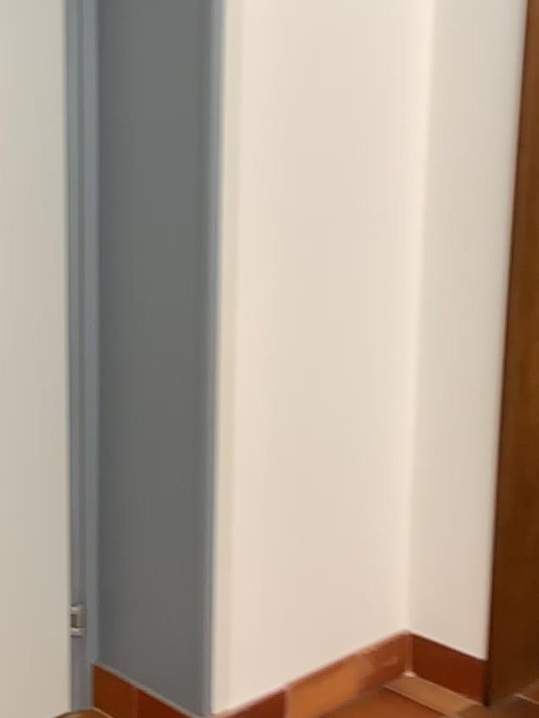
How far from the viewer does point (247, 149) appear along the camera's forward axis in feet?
9.36

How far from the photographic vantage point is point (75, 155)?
2.96 m

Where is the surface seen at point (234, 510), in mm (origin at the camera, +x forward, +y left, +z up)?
(3032, 79, -340)

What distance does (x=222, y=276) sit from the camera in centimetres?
285

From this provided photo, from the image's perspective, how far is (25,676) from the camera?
3.19 meters

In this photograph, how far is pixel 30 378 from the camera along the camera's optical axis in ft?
9.97

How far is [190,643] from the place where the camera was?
10.1 ft

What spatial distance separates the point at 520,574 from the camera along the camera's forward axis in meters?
3.37

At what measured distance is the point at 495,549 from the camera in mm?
3333

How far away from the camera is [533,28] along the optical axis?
3.01 metres

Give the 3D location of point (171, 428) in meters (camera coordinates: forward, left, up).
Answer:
(2.98, 0.22, -0.15)
